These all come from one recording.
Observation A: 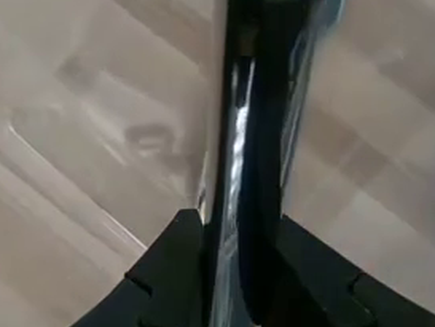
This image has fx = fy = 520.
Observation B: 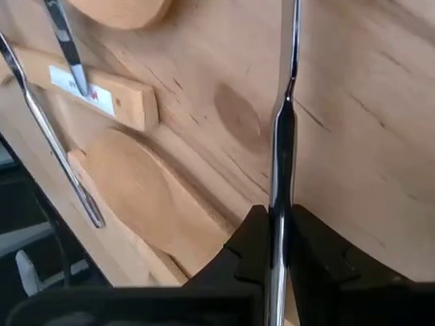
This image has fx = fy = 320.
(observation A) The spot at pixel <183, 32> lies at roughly 224 mm from the camera.
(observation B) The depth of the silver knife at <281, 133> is 101 mm.
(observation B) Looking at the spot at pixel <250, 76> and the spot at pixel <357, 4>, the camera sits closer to the spot at pixel <357, 4>.
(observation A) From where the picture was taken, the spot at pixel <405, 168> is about 227 mm away.
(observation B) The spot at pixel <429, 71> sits 69 mm from the camera.
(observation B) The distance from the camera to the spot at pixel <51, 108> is 247 mm.
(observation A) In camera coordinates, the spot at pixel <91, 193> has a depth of 233 mm.
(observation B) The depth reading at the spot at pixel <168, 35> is 128 mm.
